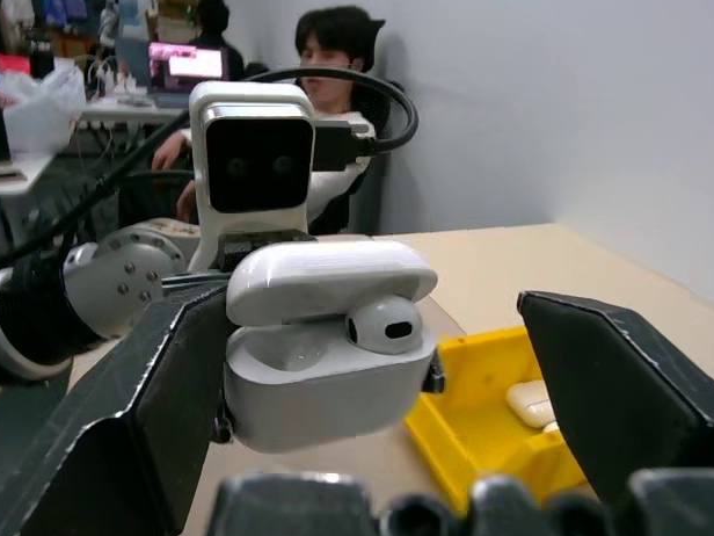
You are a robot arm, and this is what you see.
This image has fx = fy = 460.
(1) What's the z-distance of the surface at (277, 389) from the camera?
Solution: approx. 10 cm
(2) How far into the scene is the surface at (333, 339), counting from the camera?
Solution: approx. 10 cm
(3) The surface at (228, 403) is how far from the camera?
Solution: approx. 11 cm
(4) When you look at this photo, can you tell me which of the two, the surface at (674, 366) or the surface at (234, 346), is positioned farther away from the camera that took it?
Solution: the surface at (234, 346)
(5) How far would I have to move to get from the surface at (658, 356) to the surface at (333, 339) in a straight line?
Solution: approx. 6 cm
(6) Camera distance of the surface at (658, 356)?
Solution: approx. 7 cm
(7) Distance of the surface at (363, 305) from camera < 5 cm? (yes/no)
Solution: no
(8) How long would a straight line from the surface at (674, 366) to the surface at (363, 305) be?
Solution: approx. 6 cm
